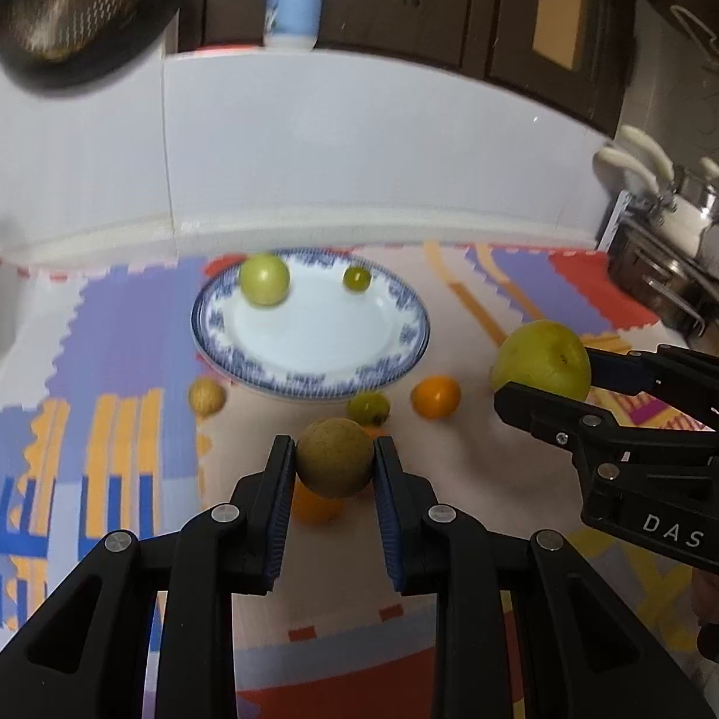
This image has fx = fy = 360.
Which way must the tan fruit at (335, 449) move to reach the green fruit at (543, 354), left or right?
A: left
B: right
B: right
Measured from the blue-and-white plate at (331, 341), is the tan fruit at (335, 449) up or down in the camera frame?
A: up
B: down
B: down
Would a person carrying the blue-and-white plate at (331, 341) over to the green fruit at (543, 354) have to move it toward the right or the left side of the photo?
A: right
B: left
A: right
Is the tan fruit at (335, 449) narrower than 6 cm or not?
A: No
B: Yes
B: Yes
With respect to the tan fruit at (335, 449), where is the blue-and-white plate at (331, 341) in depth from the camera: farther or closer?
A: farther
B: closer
A: farther
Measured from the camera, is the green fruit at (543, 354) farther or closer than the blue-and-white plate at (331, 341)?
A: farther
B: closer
B: closer
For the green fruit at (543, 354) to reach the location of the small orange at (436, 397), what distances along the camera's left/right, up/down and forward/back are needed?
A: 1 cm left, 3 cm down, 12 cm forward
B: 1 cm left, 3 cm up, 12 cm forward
A: 1 cm left, 3 cm down, 12 cm forward
